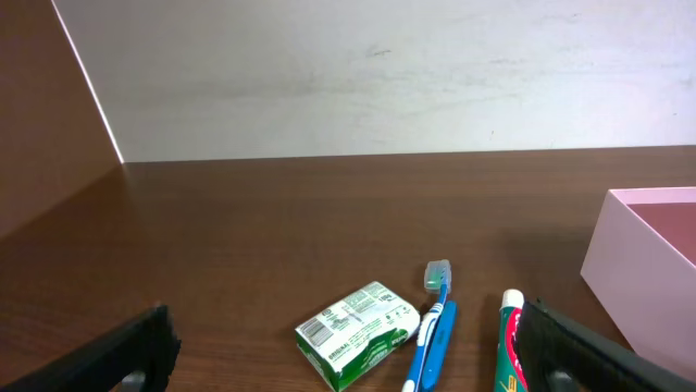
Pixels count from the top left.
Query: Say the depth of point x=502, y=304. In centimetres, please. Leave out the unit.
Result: 29.2
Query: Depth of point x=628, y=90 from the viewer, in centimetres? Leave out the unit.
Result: 53.1
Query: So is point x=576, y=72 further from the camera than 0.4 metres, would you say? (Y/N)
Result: Y
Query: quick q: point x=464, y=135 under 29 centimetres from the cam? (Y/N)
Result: N
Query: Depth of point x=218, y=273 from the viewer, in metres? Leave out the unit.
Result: 0.383
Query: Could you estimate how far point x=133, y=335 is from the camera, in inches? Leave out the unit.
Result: 3.0
